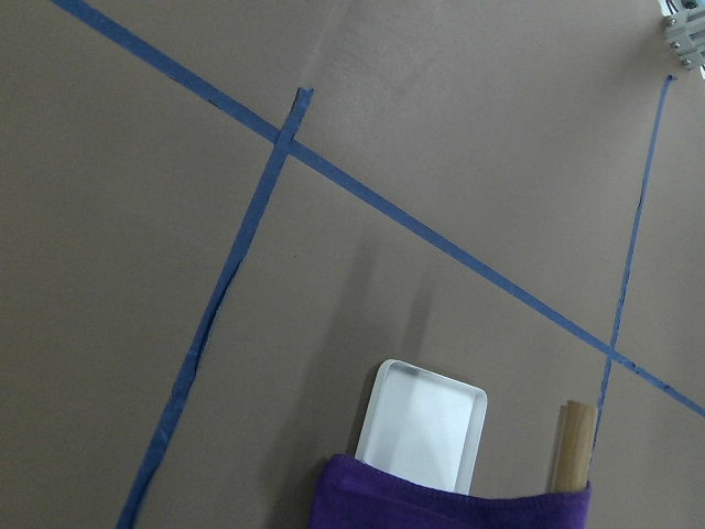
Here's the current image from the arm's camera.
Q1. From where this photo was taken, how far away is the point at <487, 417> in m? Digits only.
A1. 0.416

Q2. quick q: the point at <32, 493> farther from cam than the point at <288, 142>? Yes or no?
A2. No

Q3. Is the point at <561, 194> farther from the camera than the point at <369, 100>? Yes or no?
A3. Yes

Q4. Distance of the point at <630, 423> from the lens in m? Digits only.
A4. 0.543

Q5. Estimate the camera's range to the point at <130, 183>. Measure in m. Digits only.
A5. 0.264

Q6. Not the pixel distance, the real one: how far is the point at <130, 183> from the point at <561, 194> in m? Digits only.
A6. 0.377

